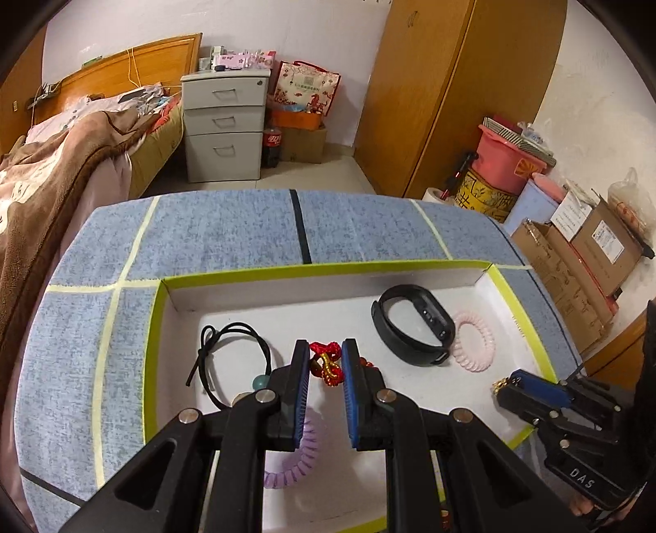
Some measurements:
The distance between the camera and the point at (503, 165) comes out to 69.9 cm.
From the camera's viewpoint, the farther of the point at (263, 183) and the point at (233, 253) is the point at (263, 183).
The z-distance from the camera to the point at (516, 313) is 17.9 cm.
